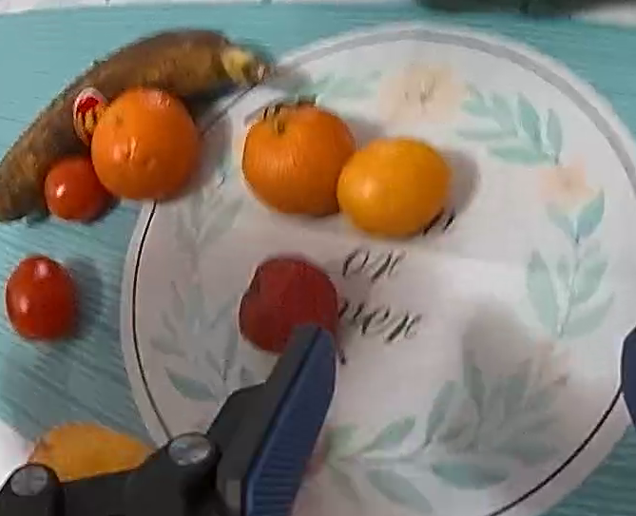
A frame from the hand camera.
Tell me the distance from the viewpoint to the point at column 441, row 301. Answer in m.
That's 0.18 m.
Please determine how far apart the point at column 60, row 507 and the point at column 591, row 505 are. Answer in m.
Looks like 0.14 m.
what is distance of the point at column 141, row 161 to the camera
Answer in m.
About 0.22 m from the camera.
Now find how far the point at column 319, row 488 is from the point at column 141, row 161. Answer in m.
The distance is about 0.13 m.
